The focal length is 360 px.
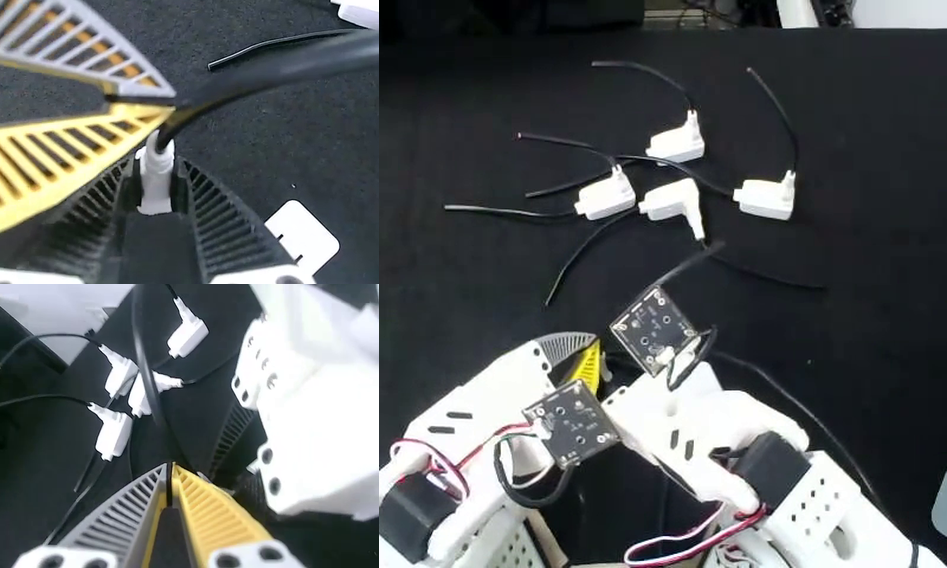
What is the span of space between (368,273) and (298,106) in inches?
3.73

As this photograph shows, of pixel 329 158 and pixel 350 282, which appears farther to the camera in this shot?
pixel 329 158

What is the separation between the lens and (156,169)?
4.75 inches

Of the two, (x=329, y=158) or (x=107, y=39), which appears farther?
(x=329, y=158)

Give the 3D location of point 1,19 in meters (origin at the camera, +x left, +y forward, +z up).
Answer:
(0.033, 0.061, 0.022)

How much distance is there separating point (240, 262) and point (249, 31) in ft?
0.61

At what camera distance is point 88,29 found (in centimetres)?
7.0

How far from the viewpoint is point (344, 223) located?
194 mm

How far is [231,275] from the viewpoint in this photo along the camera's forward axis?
79mm

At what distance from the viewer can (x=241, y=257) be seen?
8.6cm

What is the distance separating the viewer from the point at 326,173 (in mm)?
203

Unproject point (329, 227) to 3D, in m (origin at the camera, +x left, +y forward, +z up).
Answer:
(-0.073, 0.193, -0.044)

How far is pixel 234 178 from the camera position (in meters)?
0.20

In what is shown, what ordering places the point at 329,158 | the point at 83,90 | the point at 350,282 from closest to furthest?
the point at 350,282 < the point at 329,158 < the point at 83,90

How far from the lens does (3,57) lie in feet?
0.21

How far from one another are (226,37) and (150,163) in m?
0.14

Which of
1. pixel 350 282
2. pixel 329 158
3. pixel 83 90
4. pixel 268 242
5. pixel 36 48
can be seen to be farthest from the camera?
pixel 83 90

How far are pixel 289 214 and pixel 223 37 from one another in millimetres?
121

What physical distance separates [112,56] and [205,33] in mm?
175

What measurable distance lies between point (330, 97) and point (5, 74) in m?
0.21

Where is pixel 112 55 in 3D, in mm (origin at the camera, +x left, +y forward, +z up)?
(16, 74, 18)

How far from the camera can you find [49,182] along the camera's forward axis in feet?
0.23

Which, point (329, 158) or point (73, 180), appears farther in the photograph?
point (329, 158)
